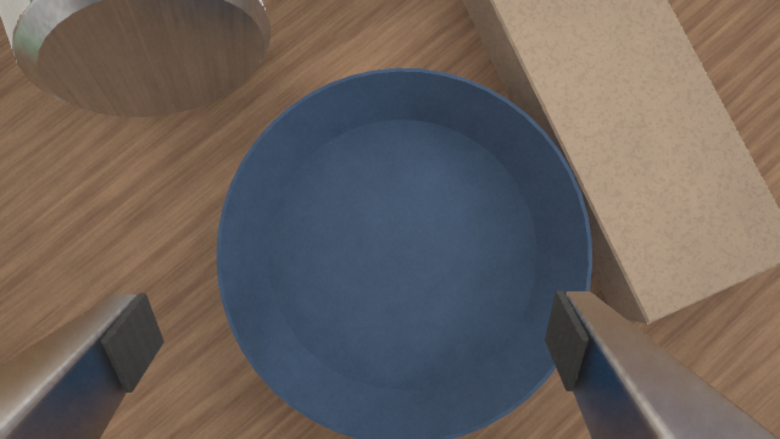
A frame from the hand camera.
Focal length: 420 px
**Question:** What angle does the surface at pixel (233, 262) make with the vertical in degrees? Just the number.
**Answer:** 23

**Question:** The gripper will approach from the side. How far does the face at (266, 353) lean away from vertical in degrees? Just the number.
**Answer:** 23

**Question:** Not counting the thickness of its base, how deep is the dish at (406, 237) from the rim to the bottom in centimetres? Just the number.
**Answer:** 2.2

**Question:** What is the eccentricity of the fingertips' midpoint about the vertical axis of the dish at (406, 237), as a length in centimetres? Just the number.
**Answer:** 2.3

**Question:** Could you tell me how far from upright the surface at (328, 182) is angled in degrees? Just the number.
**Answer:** 90

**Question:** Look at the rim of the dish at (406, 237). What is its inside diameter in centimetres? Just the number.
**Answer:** 12.5

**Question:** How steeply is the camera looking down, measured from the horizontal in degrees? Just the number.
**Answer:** 84

